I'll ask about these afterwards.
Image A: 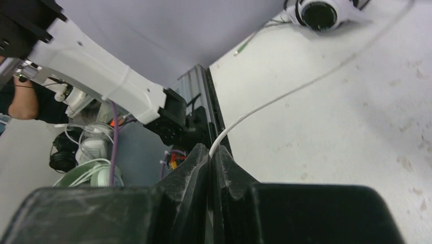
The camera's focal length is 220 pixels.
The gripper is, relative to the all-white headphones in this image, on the left.
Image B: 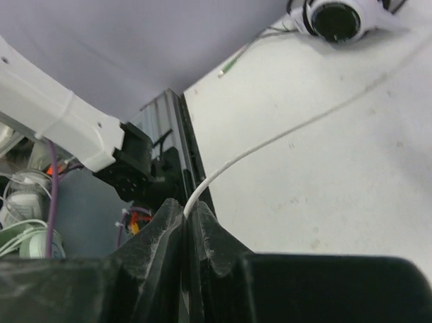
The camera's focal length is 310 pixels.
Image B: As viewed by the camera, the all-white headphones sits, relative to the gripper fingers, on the right.
